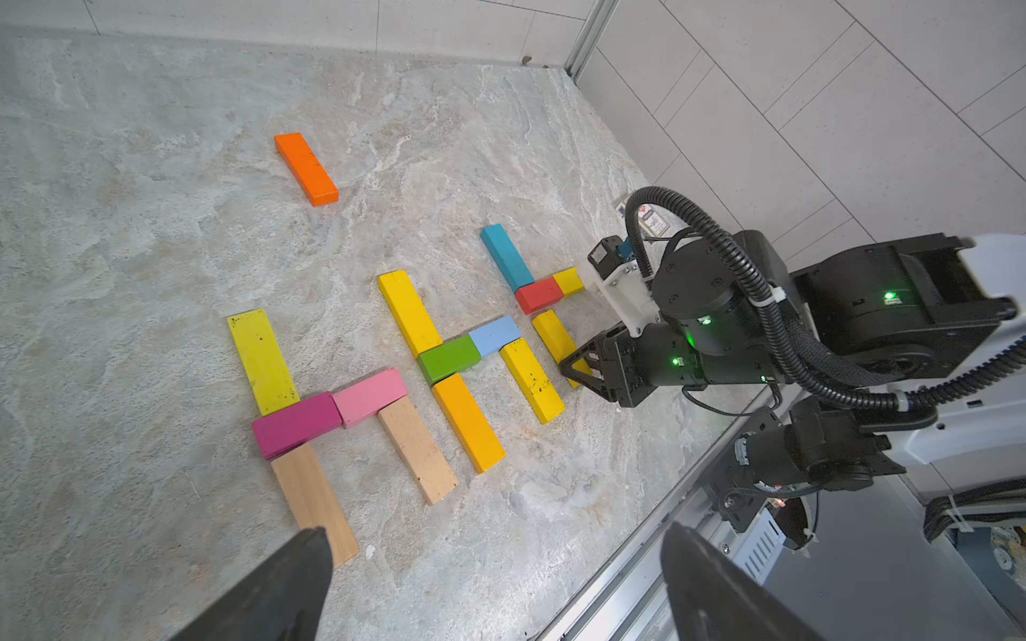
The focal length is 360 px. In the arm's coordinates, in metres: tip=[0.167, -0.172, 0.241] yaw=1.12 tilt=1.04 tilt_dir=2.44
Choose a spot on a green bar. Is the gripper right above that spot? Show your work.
Green bar: pixel (454, 357)
Spot straight below the gripper: (387, 550)
Gap right in the image ≈ 0.041 m
Gap up in the image ≈ 0.160 m
Image right, in the arm's axes = (cos(yaw), sin(yaw)) = (cos(1.12), sin(1.12)) = (0.436, 0.900)
Image up, in the arm's axes = (-sin(yaw), cos(yaw)) = (-0.900, 0.436)
Move = gap right × image right + gap up × image up = 0.041 × (0.436, 0.900) + 0.160 × (-0.900, 0.436) = (-0.126, 0.107) m
New position = tip + move = (0.167, -0.172) + (-0.126, 0.107) = (0.041, -0.065) m
Length of the move = √((-0.126)² + 0.107²) = 0.165 m
Lined up (within 0.02 m)? 0.165 ≥ 0.02, so no
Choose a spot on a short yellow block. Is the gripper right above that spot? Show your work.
Short yellow block: pixel (536, 385)
Spot straight below the gripper: (387, 550)
Gap right in the image ≈ 0.134 m
Gap up in the image ≈ 0.145 m
Image right, in the arm's axes = (cos(yaw), sin(yaw)) = (cos(1.12), sin(1.12)) = (0.436, 0.900)
Image up, in the arm's axes = (-sin(yaw), cos(yaw)) = (-0.900, 0.436)
Move = gap right × image right + gap up × image up = 0.134 × (0.436, 0.900) + 0.145 × (-0.900, 0.436) = (-0.072, 0.184) m
New position = tip + move = (0.167, -0.172) + (-0.072, 0.184) = (0.095, 0.012) m
Length of the move = √((-0.072)² + 0.184²) = 0.198 m
Lined up (within 0.02 m)? 0.198 ≥ 0.02, so no
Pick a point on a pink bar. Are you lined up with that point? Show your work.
Pink bar: pixel (297, 423)
Spot straight below the gripper: (387, 550)
Gap right in the image ≈ -0.083 m
Gap up in the image ≈ 0.083 m
Image right, in the arm's axes = (cos(yaw), sin(yaw)) = (cos(1.12), sin(1.12)) = (0.436, 0.900)
Image up, in the arm's axes = (-sin(yaw), cos(yaw)) = (-0.900, 0.436)
Move = gap right × image right + gap up × image up = -0.083 × (0.436, 0.900) + 0.083 × (-0.900, 0.436) = (-0.111, -0.039) m
New position = tip + move = (0.167, -0.172) + (-0.111, -0.039) = (0.056, -0.211) m
Length of the move = √((-0.111)² + (-0.039)²) = 0.118 m
Lined up (within 0.02 m)? 0.118 ≥ 0.02, so no
